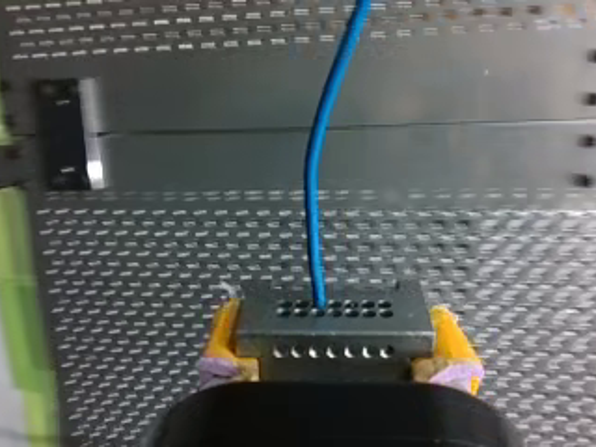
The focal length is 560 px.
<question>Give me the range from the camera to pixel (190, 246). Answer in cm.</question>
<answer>51.9 cm.</answer>
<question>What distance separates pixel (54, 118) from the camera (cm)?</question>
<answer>Estimated at 51.9 cm.</answer>
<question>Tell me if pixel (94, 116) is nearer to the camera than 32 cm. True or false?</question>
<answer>False.</answer>
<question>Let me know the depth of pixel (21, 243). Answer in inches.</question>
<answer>22.3 in.</answer>
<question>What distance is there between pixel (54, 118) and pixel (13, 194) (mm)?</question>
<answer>That's roughly 92 mm.</answer>
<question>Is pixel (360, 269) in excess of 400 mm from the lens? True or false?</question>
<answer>True.</answer>
